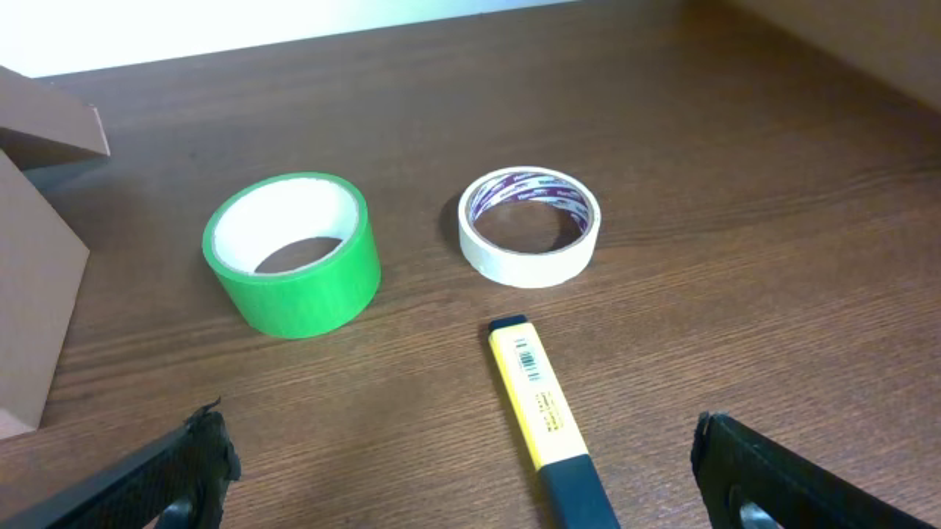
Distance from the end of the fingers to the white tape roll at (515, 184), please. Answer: 10.3 in.
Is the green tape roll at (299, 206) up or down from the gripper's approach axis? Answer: Down.
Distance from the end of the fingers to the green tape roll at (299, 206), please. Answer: 9.5 in.
